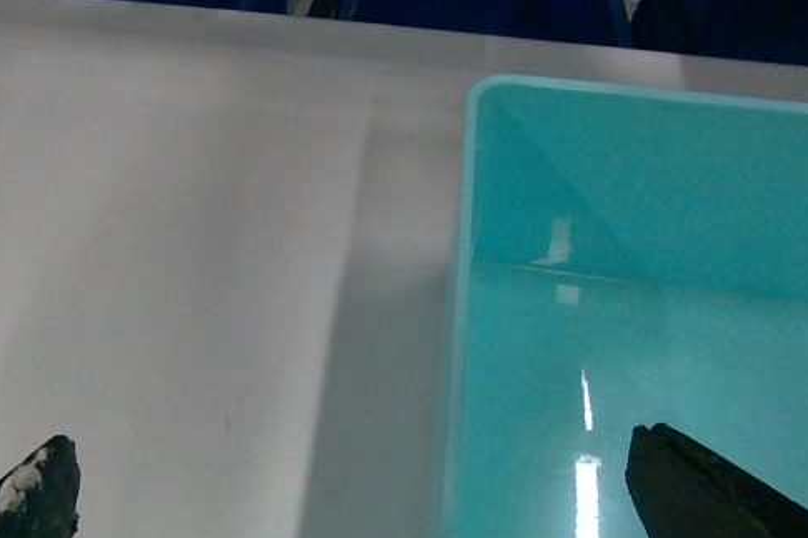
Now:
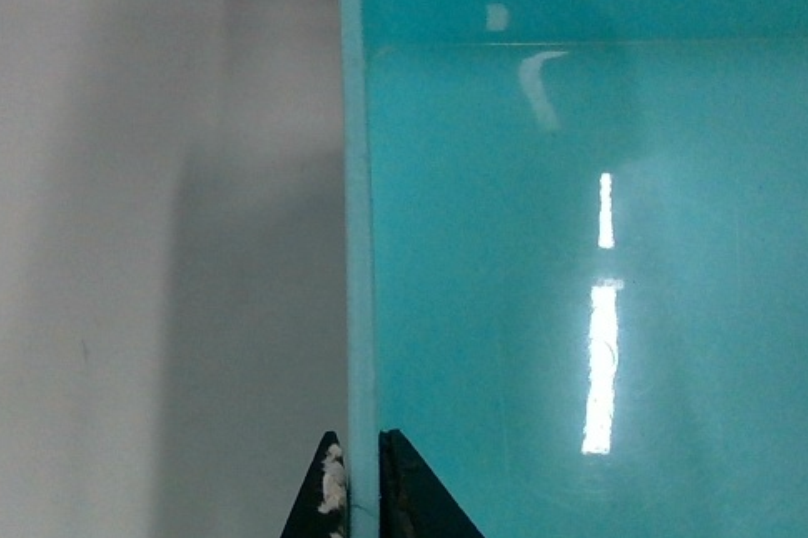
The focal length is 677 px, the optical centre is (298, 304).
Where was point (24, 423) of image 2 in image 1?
[171, 488]
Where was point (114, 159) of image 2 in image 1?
[257, 247]
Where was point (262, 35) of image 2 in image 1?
[393, 144]
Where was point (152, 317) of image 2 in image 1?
[290, 397]
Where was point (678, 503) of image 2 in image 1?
out of view
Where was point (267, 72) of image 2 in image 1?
[397, 177]
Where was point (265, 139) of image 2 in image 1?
[395, 239]
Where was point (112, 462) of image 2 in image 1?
[251, 532]
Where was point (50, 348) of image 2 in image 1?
[196, 419]
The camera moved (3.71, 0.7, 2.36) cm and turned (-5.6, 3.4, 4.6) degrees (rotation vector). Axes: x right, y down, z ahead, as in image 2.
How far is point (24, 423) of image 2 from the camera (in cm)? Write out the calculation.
In image 1: (171, 488)
Lens distortion: small
Without the rotation = (171, 488) rotated by (5.6, -3.4, -4.6) degrees = (145, 431)
Disparity in x = 145 - 24 = 121 px
Pixels from centre = 145 - 298 = -153 px
Depth = (focal length * move right - pixels from centre * move ahead) / disparity = (677 * 3.71 - (-153) * 2.36) / 121 = (2511.67 - (-361.08)) / 121 = 2872.75 / 121 = 23.7 cm
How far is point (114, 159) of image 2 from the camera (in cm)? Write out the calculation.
In image 1: (257, 247)
Lens distortion: small
Without the rotation = (257, 247) rotated by (5.6, -3.4, -4.6) degrees = (208, 184)
Disparity in x = 208 - 114 = 94 px
Pixels from centre = 208 - 298 = -90 px
Depth = (focal length * move right - pixels from centre * move ahead) / disparity = (677 * 3.71 - (-90) * 2.36) / 94 = (2511.67 - (-212.4)) / 94 = 2724.07 / 94 = 29.0 cm
